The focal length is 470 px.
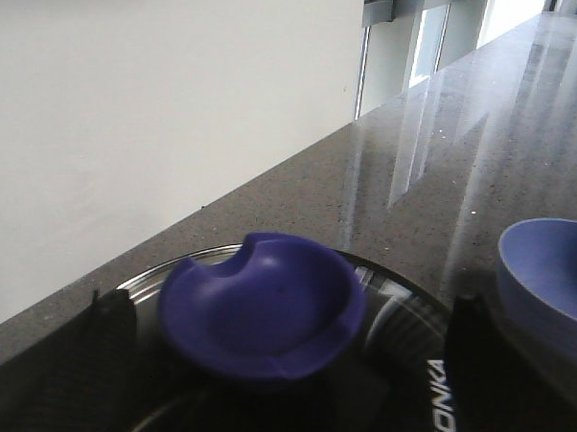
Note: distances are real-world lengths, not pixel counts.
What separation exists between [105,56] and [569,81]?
1057 mm

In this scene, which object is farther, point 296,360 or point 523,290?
point 523,290

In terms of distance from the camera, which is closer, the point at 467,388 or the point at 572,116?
the point at 467,388

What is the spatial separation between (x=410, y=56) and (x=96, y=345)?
1731mm

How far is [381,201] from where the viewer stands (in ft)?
1.893

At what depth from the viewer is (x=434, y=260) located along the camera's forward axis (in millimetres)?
486

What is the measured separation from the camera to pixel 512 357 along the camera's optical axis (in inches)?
3.38

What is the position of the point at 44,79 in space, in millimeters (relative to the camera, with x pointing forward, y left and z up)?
(342, 176, 99)

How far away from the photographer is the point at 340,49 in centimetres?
68.4

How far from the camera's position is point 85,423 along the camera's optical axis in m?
0.089

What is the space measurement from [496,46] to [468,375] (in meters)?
1.457

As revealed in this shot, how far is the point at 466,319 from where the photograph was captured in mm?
101

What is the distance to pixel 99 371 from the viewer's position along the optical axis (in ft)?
0.307

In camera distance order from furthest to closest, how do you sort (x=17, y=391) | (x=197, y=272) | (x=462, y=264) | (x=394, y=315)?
(x=462, y=264) > (x=394, y=315) > (x=197, y=272) > (x=17, y=391)

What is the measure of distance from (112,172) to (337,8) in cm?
39.9

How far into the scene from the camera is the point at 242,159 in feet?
1.887

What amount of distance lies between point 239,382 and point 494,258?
0.394m

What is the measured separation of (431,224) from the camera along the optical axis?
1.774 ft

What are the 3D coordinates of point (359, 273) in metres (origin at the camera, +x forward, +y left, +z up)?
(0.249, -0.037, -0.030)

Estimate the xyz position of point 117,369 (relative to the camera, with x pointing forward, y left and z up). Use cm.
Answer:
(10.1, 3.5, -3.2)

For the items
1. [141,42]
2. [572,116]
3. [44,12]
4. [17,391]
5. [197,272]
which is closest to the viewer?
[17,391]

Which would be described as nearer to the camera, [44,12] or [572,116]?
[44,12]

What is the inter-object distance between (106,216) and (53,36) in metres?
0.157
